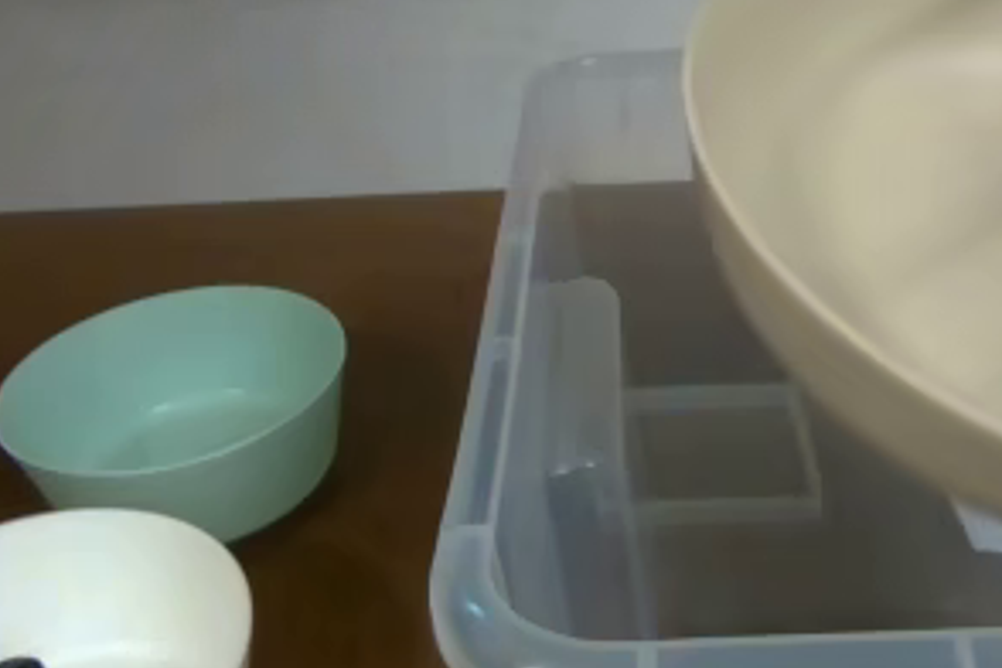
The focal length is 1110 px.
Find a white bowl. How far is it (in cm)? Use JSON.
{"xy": [93, 591], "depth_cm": 31.5}
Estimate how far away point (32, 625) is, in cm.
31.3
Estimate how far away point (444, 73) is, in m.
0.603
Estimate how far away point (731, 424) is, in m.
0.412
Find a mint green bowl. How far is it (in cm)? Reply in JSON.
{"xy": [168, 410], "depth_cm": 43.1}
